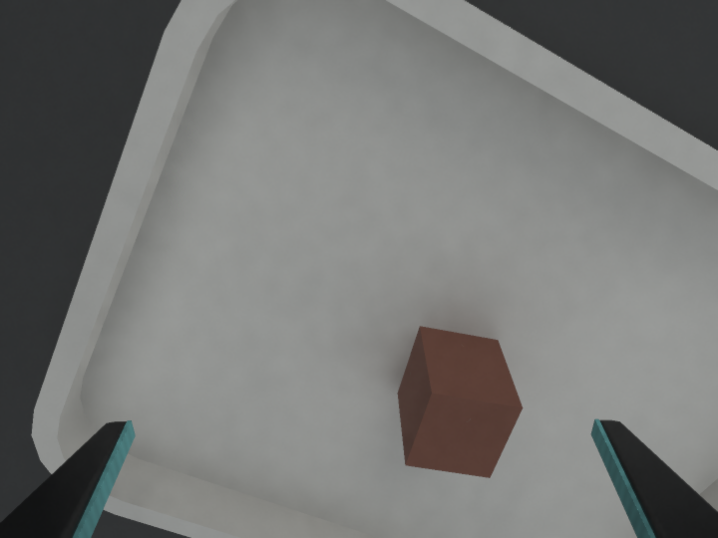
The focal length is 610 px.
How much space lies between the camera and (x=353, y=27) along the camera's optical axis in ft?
0.368

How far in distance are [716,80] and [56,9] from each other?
0.420 ft

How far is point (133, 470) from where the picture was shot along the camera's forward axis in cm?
16.2

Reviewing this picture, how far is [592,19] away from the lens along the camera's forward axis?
0.115 metres

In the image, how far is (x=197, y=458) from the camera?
166mm

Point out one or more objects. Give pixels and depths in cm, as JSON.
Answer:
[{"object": "tray", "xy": [369, 234], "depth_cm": 13.3}, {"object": "block", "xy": [456, 403], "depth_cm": 12.6}]

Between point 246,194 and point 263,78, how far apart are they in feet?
0.081

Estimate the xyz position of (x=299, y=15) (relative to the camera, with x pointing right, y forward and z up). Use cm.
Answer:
(-1.1, 11.1, 4.6)

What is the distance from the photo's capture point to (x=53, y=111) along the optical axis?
0.122m

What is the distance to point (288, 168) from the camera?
12.5 centimetres

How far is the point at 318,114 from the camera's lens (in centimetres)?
12.0

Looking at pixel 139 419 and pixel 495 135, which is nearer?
pixel 495 135

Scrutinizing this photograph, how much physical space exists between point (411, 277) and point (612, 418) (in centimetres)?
7.1

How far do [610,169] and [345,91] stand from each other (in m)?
0.058

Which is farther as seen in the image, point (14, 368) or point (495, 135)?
point (14, 368)

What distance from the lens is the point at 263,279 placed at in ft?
0.454

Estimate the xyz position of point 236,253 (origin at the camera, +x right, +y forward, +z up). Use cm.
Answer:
(-2.7, 13.5, 0.3)

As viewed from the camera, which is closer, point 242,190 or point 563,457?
point 242,190
